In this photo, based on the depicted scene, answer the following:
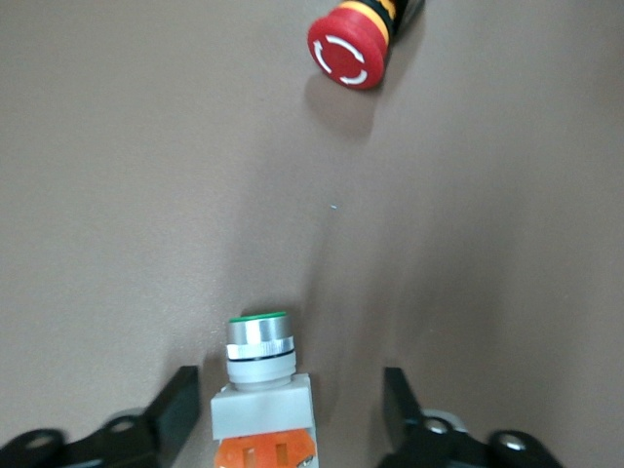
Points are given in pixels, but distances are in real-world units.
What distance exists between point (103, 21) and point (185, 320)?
0.159 metres

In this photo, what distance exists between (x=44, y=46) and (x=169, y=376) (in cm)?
17.6

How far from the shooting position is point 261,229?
17.7 cm

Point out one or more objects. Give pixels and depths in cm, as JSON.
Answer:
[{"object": "green button", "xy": [259, 363], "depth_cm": 14.4}]

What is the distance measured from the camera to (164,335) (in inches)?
6.57

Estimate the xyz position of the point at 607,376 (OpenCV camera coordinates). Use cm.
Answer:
(13.3, 6.3, 17.0)

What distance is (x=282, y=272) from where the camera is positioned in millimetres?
174

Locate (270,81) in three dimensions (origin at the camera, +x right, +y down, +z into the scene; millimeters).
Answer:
(-22, -79, 190)

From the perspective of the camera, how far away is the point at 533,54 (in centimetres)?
19.9

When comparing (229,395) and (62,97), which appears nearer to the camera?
(229,395)

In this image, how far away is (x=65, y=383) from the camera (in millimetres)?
162

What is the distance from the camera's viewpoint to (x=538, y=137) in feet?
0.624

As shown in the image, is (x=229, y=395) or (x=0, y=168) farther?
(x=0, y=168)

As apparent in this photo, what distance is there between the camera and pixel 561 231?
7.16 inches

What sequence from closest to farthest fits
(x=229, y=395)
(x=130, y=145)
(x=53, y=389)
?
(x=229, y=395) → (x=53, y=389) → (x=130, y=145)

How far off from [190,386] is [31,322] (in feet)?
0.271

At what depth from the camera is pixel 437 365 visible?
0.169 meters

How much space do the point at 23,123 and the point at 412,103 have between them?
0.192 m
